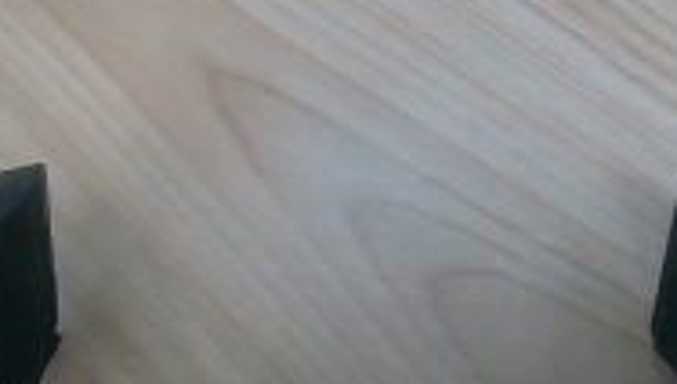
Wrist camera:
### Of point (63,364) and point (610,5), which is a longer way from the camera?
Point (610,5).

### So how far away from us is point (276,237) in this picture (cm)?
10.9 centimetres.

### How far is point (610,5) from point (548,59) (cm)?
1.6 centimetres.

